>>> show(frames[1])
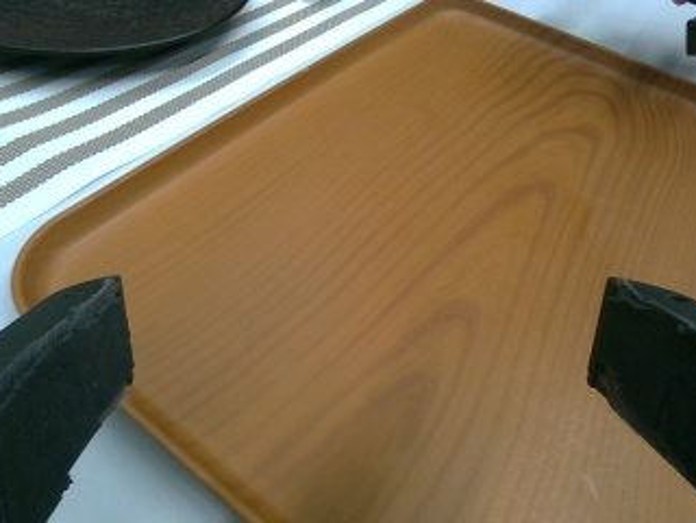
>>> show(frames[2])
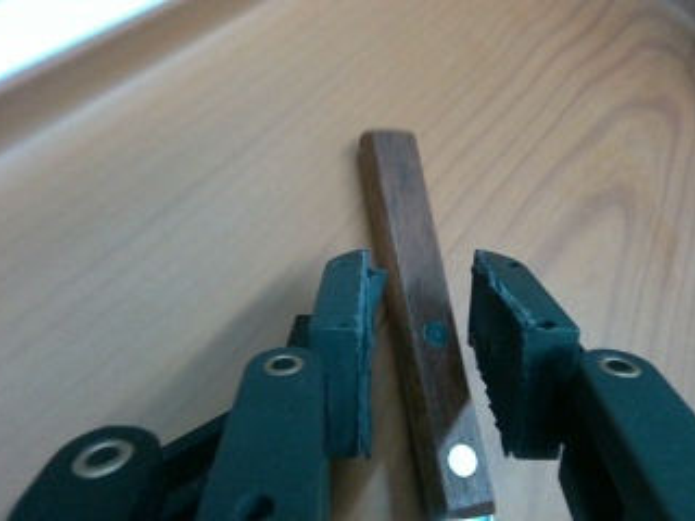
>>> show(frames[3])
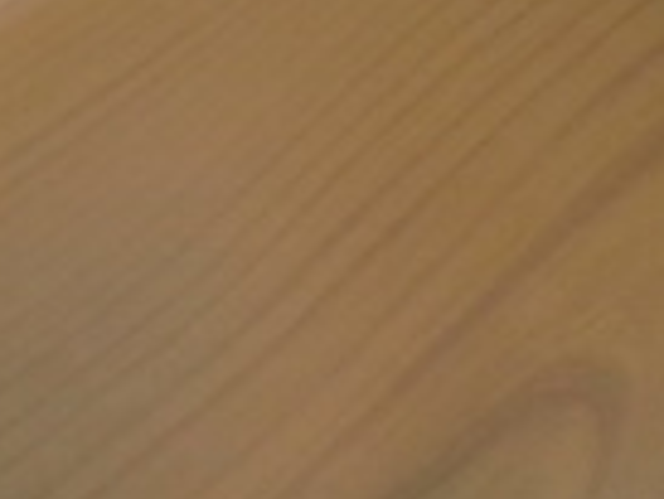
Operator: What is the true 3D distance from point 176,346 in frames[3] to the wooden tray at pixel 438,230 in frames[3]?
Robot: 0.055m
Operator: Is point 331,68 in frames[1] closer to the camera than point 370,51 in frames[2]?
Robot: no
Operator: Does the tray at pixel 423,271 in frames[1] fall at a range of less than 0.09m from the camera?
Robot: no
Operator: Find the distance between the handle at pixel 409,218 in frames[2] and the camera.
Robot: 0.103m
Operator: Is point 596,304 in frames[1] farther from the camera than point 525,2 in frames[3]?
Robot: no
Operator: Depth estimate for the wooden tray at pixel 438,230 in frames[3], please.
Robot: 0.193m
